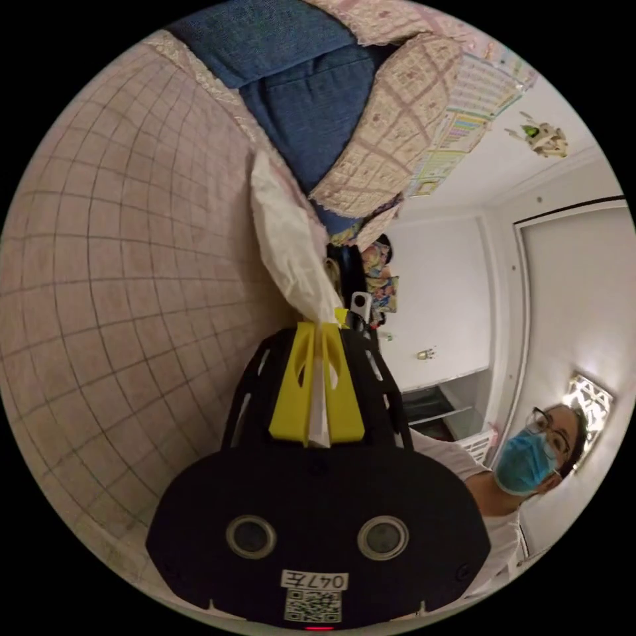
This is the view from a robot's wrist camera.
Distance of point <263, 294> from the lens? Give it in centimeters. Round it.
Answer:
20 cm
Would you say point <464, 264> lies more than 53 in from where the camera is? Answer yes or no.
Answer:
yes
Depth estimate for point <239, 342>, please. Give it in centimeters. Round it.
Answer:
15 cm
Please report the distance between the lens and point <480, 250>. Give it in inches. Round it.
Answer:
91 in
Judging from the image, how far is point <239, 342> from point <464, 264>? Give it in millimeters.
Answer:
3476 mm
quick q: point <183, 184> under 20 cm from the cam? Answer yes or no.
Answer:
yes
